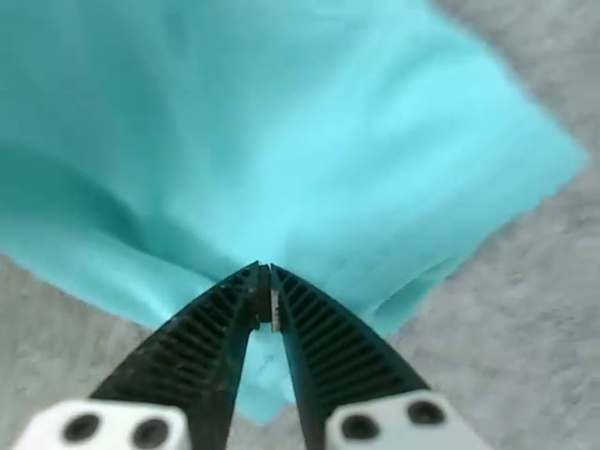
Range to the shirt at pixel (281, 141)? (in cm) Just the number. 13.0
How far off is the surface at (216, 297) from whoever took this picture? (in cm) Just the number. 11.1
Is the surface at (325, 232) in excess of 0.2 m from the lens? No.
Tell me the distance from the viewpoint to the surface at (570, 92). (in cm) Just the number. 14.3
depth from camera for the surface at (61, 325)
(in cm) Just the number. 17.9
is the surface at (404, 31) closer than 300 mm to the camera Yes.
